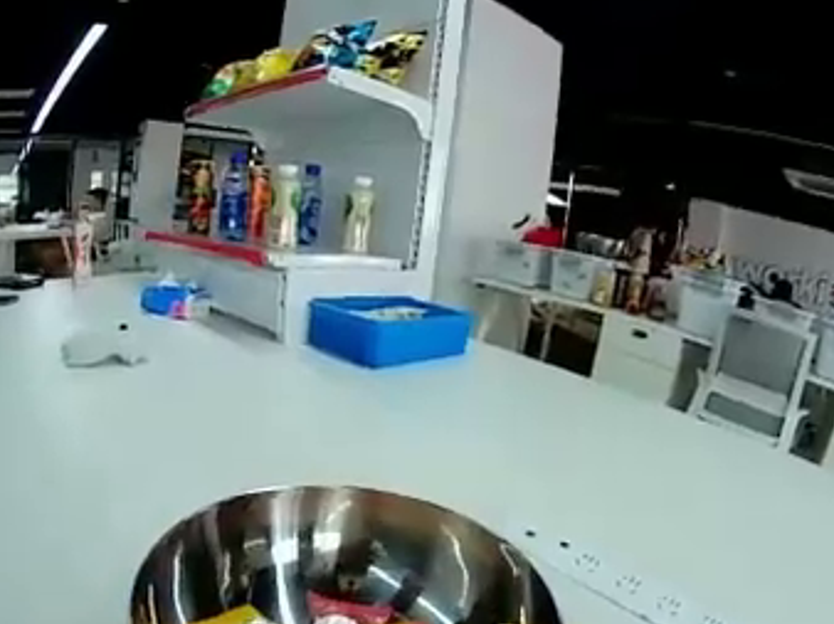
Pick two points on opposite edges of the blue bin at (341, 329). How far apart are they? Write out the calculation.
Real span ≈ 31.6 cm
Opposite edges: (309, 331), (470, 331)
Apparent span = 470 - 309 = 161 px
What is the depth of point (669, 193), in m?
5.113
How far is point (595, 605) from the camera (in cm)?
34.9
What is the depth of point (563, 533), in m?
0.447
